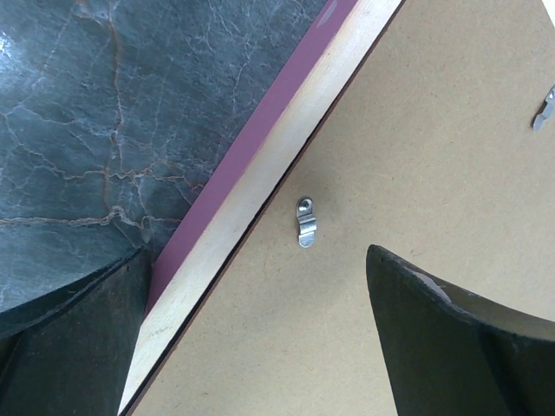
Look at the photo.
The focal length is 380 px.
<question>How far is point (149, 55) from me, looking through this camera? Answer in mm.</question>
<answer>~122 mm.</answer>
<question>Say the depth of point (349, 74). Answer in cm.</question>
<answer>~15.3 cm.</answer>
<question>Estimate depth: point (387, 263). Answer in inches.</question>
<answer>~4.9 in.</answer>
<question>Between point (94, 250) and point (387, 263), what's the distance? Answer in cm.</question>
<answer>~10.6 cm.</answer>
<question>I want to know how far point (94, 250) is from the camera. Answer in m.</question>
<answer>~0.138 m.</answer>
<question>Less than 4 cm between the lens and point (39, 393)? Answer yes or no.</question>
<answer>No.</answer>
